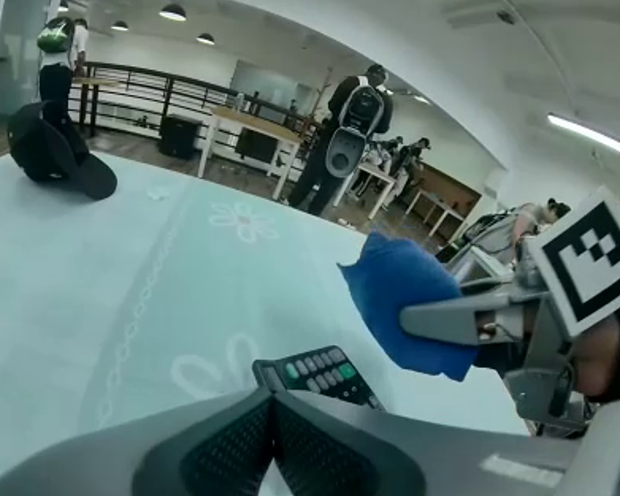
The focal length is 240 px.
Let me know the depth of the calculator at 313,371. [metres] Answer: 0.220 metres.
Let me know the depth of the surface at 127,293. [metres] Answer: 0.211 metres.
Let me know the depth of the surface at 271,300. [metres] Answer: 0.313 metres.
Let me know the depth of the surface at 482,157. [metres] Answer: 4.612 metres.
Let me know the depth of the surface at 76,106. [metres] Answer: 2.247 metres.
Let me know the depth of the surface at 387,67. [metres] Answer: 2.966 metres.
